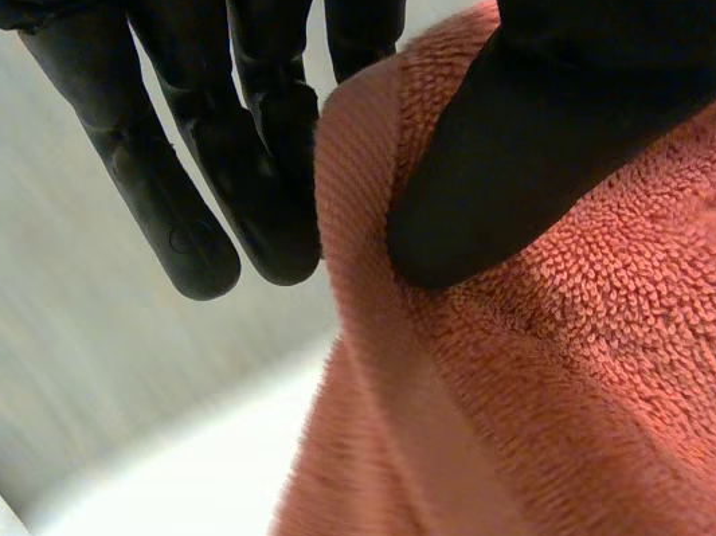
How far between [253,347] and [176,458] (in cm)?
16.9

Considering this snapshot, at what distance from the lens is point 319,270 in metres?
0.641

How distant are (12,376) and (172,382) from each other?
0.166m

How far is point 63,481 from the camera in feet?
1.778

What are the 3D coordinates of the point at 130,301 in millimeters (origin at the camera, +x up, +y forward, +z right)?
(-37, 576, -252)

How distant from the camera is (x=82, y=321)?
0.564 meters

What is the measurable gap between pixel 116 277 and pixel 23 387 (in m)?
0.157

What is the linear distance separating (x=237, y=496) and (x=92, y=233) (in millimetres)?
324

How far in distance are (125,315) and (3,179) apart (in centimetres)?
18.0

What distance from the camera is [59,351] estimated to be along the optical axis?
22.10 inches

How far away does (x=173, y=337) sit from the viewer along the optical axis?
59.7 centimetres

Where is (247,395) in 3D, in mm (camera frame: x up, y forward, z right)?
(-134, 547, -116)

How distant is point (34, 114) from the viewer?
1.699 feet

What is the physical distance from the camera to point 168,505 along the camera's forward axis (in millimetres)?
424

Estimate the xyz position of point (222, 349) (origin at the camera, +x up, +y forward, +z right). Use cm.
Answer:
(-9.7, 61.6, -16.0)

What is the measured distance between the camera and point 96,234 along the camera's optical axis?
0.554 meters

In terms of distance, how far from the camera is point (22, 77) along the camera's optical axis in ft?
1.672

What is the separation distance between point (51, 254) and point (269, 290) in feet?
0.768
